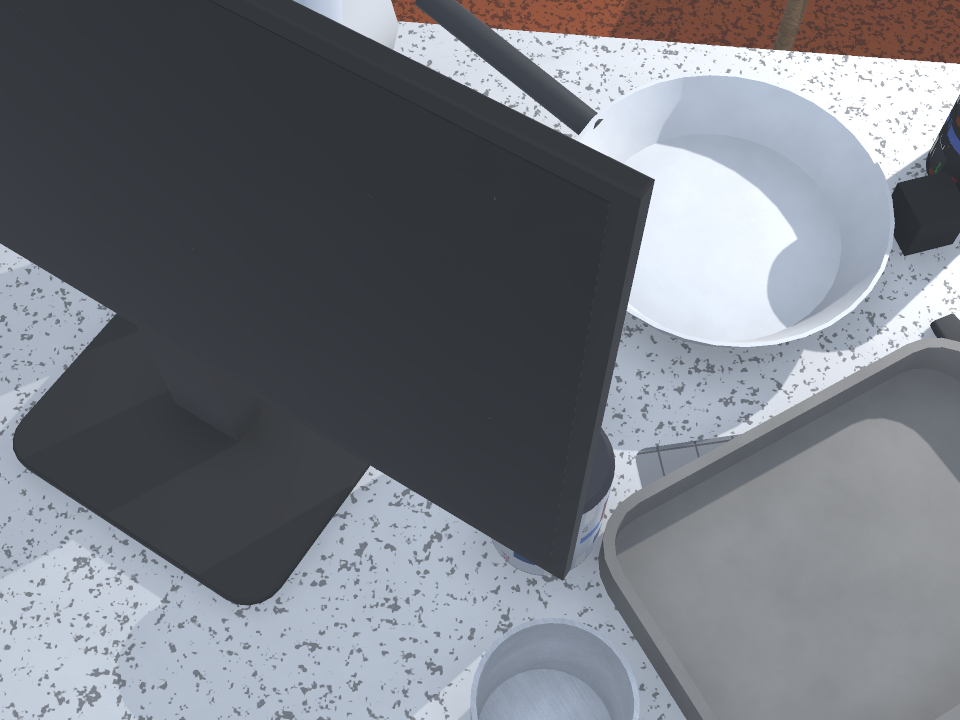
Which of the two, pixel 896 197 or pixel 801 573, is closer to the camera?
pixel 801 573

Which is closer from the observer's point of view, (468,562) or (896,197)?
(468,562)

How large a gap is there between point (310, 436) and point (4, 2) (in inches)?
16.41

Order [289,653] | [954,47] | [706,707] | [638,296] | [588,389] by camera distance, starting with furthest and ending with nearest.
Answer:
[954,47], [638,296], [289,653], [706,707], [588,389]

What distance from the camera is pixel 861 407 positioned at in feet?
2.788

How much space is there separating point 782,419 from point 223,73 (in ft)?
1.672

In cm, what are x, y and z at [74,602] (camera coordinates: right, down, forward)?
(-26.1, 15.6, 78.7)

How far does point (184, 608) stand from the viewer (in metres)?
0.785

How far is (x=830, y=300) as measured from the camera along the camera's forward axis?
34.55 inches

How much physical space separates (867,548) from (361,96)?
21.88 inches

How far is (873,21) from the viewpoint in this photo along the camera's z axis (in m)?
2.138

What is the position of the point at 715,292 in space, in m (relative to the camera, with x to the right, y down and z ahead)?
(0.172, -0.049, 0.892)

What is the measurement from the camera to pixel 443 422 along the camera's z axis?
554mm

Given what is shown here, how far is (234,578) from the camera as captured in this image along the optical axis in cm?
78.4

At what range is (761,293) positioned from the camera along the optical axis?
2.926ft

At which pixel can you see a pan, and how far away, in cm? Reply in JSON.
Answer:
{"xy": [726, 196], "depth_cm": 93.2}

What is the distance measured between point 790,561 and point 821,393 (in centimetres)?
11.4

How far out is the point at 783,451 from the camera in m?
0.834
